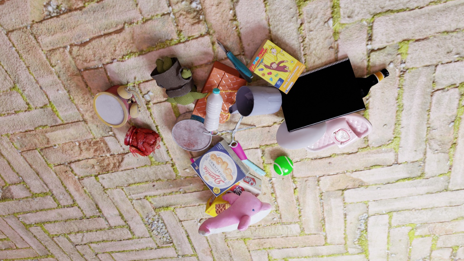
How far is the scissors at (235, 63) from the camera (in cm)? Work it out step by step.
Opposite edges: (216, 39), (251, 80)
Real size parallel to the image plane ≈ 14.4 cm
Size in the image = √((251 - 216)² + (80 - 39)²) = 54 px
Focal length ≈ 330 px
Depth = focal length × real size / size in the image = 330 × 14.4 / 54 = 88.0 cm
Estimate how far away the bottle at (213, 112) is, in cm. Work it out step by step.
Opposite edges: (217, 87), (209, 131)
Real size parallel to the image plane ≈ 12.6 cm
Size in the image = √((217 - 209)² + (131 - 87)²) = 45 px
Depth = focal length × real size / size in the image = 330 × 12.6 / 45 = 92.4 cm
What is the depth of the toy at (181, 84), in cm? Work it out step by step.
Opposite edges: (159, 58), (190, 103)
Real size parallel to the image plane ≈ 15.5 cm
Size in the image = √((190 - 159)² + (103 - 58)²) = 55 px
Depth = focal length × real size / size in the image = 330 × 15.5 / 55 = 93.0 cm
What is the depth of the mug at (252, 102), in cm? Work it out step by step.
Opposite edges: (228, 107), (280, 107)
Real size parallel to the image plane ≈ 14.7 cm
Size in the image = 280 - 228 = 52 px
Depth = focal length × real size / size in the image = 330 × 14.7 / 52 = 93.3 cm
